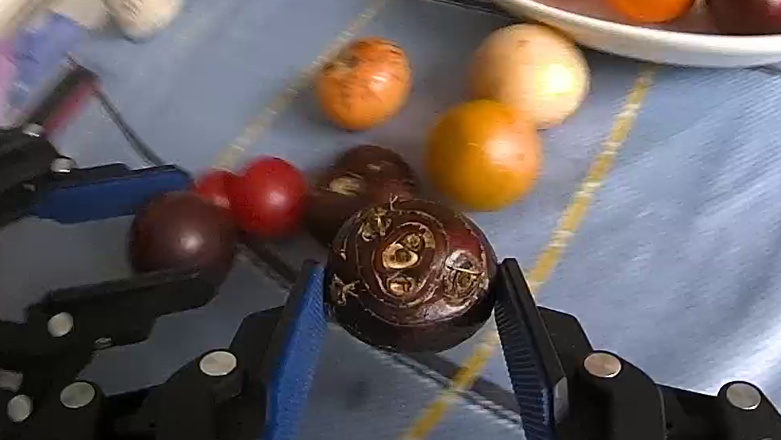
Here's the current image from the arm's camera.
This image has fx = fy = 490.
Input: With the gripper at the image centre, which of its sides is more likely to bump the white bowl at pixel (570, 17), left or right?
A) right
B) left
Output: A
Input: Suppose a toy car drives from the white bowl at pixel (570, 17) straight to the photo's right side. Does it have to cross the middle of the photo?
A) yes
B) no
Output: B
